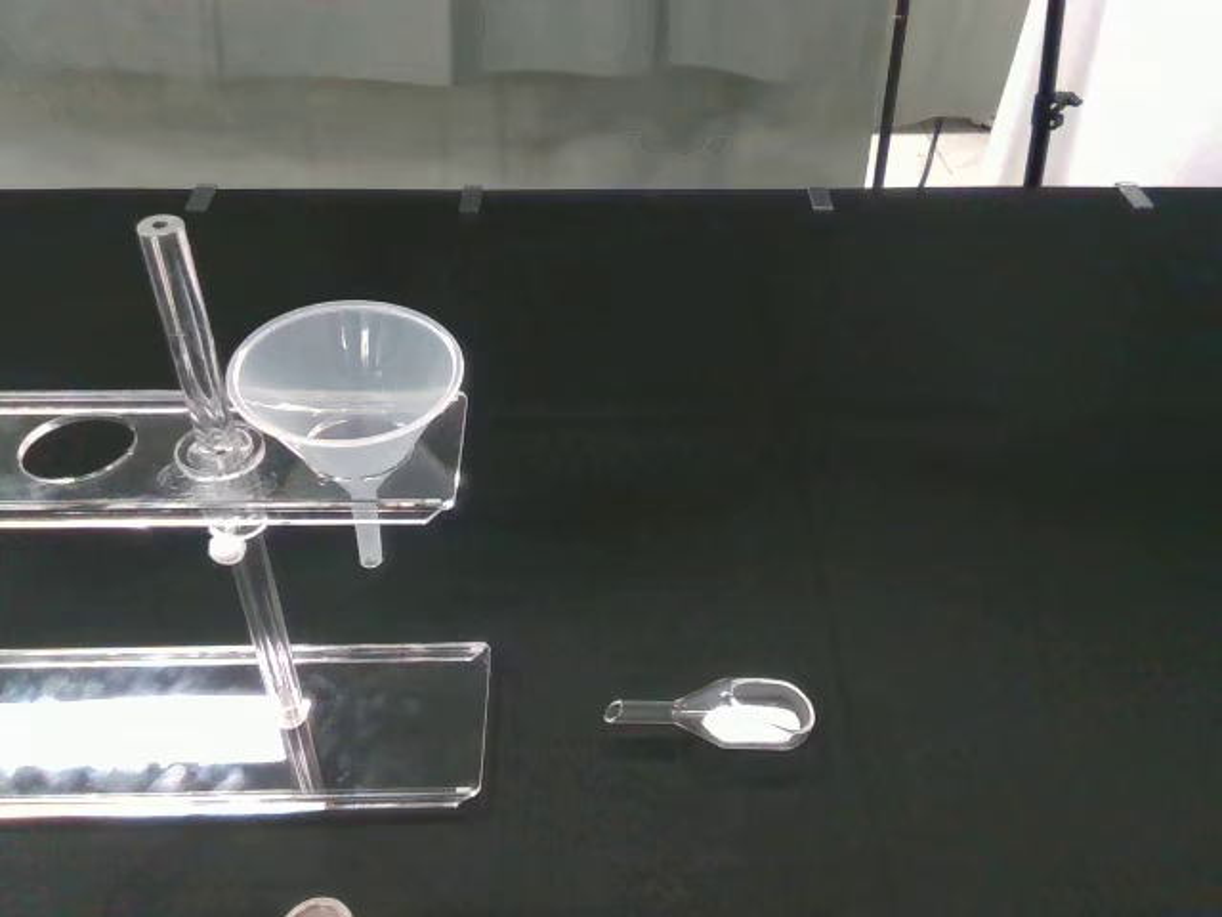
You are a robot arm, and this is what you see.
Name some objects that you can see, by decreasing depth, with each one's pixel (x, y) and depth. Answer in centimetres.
black tripod stand: [1049, 106], 126.8 cm
clear plastic scoop: [730, 713], 59.3 cm
clear plastic funnel: [352, 386], 48.8 cm
clear acrylic funnel stand: [350, 413], 48.1 cm

